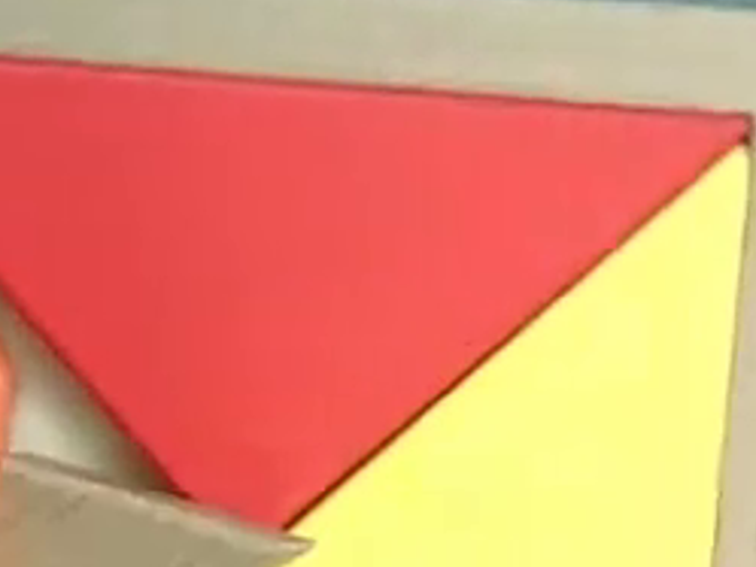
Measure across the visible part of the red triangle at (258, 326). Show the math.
Real size ≈ 4.4 cm
Endpoints: (244, 514), (277, 82)
Size in the image = sqrt((277 - 244)^2 + (514 - 82)^2) = 433 px
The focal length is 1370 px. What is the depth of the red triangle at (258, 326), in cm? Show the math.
Depth = focal length * real size / size in the image = 1370 * 4.4 / 433 = 13.9 cm
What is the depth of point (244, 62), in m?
0.14
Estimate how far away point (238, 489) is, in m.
0.14
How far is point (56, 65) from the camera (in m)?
0.14
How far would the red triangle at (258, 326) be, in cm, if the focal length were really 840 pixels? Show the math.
Depth = focal length * real size / size in the image = 840 * 4.4 / 433 = 8.5 cm
